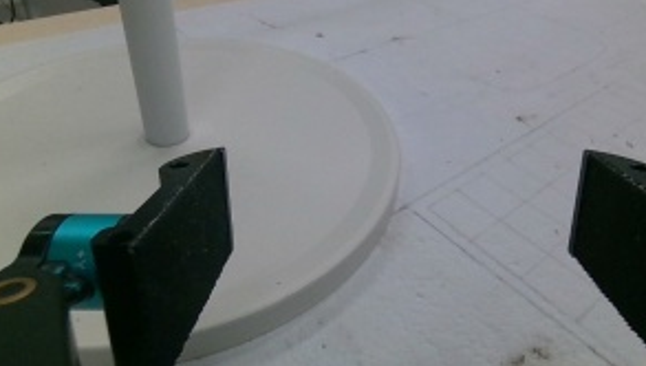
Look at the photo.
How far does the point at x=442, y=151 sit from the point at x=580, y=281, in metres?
That's roughly 0.090 m.
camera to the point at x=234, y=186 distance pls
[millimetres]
It's roughly 194 mm from the lens.
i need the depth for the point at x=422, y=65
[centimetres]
The depth is 31.2 cm.
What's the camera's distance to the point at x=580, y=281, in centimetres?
That's 17.6 cm.
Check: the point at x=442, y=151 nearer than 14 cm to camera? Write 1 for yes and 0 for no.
0
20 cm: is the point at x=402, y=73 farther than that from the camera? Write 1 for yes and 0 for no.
1
